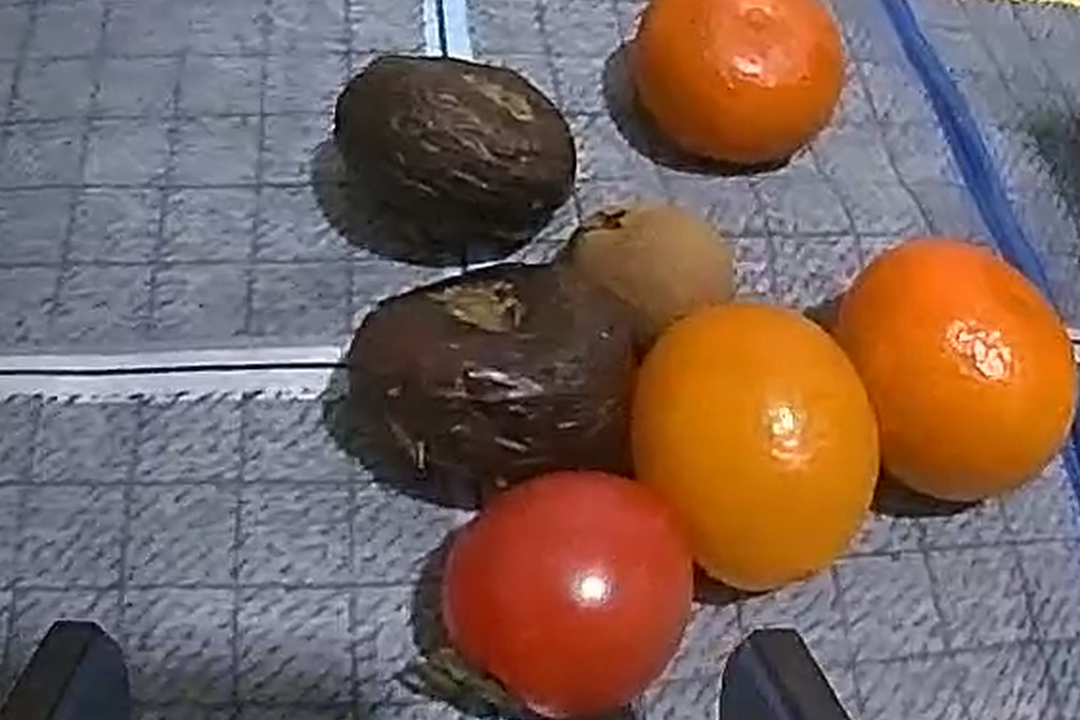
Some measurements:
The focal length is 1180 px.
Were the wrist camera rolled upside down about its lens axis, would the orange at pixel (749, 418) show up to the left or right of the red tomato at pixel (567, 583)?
left

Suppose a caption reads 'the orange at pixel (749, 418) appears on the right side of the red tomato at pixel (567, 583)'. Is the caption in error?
no

